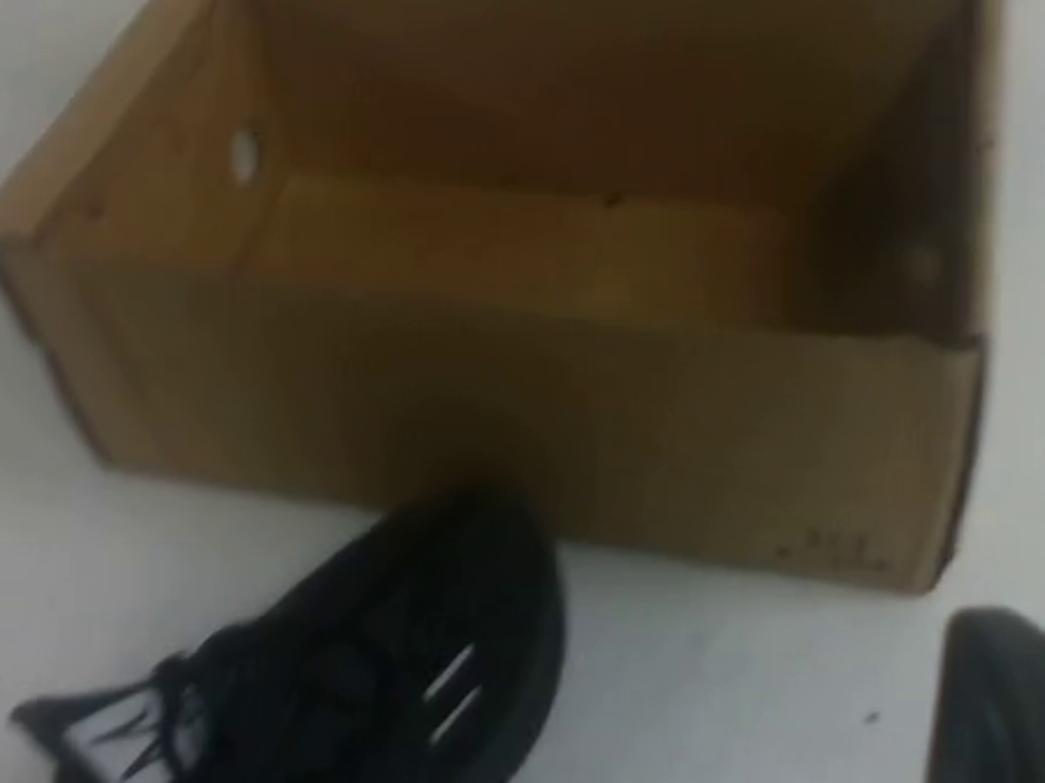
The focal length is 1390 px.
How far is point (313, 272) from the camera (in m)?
0.634
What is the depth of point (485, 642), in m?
0.446
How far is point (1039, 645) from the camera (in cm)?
10.5
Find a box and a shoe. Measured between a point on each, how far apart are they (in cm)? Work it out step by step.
Box: at (520, 408), depth ≈ 45.7 cm
Shoe: at (290, 781), depth ≈ 41.8 cm
Gap across the image ≈ 13.2 cm
Depth gap = 45.7 - 41.8 = 3.9 cm
Straight-line distance = √(gap across the image² + depth gap²) = √(13.2² + 3.9²) = 13.8 cm
